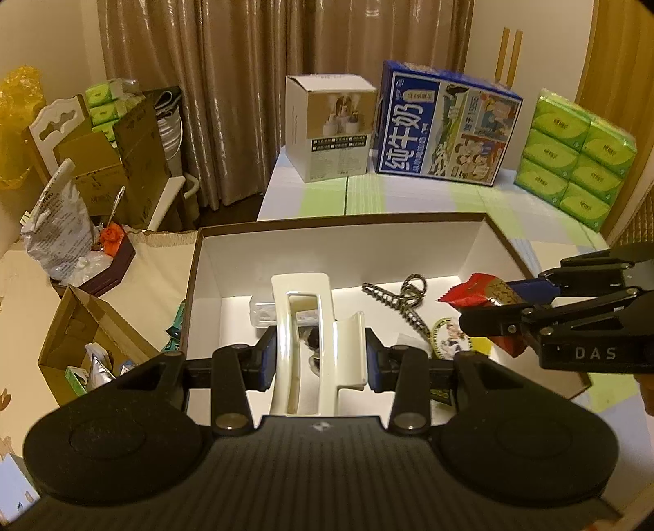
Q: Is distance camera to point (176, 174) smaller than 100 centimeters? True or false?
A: false
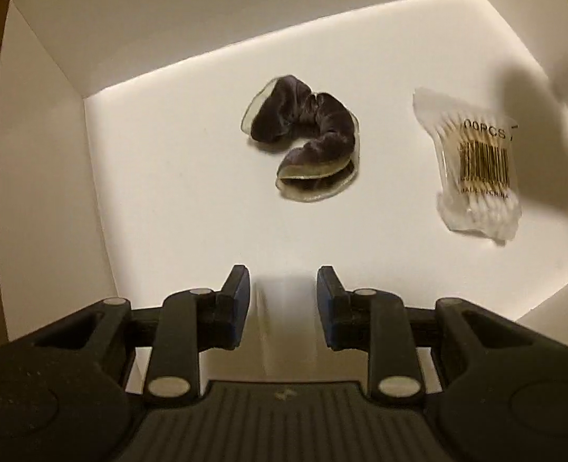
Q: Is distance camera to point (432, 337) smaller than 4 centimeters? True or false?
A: false
